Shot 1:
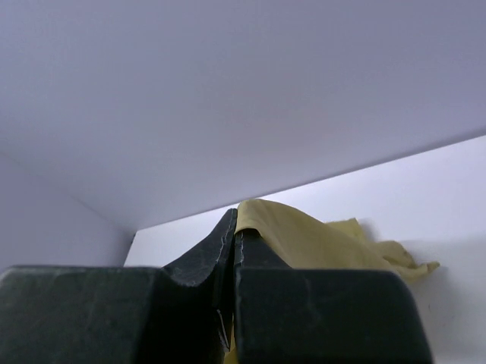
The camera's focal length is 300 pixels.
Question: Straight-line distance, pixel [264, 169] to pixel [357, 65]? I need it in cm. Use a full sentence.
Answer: Pixel [264, 169] and pixel [357, 65] are 31.9 cm apart.

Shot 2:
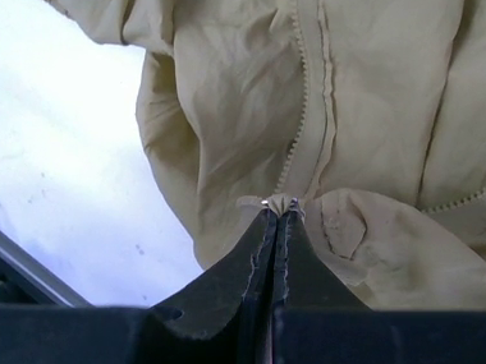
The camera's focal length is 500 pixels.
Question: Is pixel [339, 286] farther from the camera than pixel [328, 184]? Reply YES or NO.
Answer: NO

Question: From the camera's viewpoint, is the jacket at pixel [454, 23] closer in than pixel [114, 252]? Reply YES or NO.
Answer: YES

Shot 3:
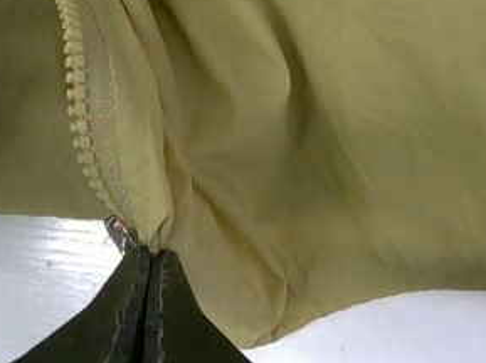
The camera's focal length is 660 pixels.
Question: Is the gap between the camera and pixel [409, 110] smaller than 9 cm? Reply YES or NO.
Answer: NO

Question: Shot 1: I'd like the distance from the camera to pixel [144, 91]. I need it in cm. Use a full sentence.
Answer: From the look of it, pixel [144, 91] is 58.7 cm from the camera.

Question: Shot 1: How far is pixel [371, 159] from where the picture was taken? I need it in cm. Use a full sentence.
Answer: From where the picture was taken, pixel [371, 159] is about 67.6 cm away.

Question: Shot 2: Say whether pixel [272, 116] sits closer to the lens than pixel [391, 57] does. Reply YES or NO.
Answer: NO

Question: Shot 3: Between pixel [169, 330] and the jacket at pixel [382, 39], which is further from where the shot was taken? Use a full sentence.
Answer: Seen from the camera, of the jacket at pixel [382, 39] and pixel [169, 330] the further one is the jacket at pixel [382, 39].

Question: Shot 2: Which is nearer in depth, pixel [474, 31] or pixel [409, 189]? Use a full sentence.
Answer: Between pixel [474, 31] and pixel [409, 189], the one more in the foreground is pixel [474, 31].

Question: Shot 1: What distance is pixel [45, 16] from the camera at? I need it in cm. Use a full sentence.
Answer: Measured from the camera, pixel [45, 16] is 49.0 cm away.

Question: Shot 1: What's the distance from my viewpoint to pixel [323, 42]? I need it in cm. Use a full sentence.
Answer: The camera is separated from pixel [323, 42] by 48.0 cm.

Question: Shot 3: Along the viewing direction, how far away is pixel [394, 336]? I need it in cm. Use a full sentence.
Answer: Pixel [394, 336] lies at roughly 22.3 cm from the camera.

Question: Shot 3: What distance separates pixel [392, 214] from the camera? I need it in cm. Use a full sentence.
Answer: Along the camera's viewing axis, pixel [392, 214] is 20.2 cm out.

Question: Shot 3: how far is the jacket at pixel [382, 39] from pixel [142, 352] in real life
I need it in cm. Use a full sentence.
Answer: Pixel [142, 352] and the jacket at pixel [382, 39] sit about 12.4 cm from each other.

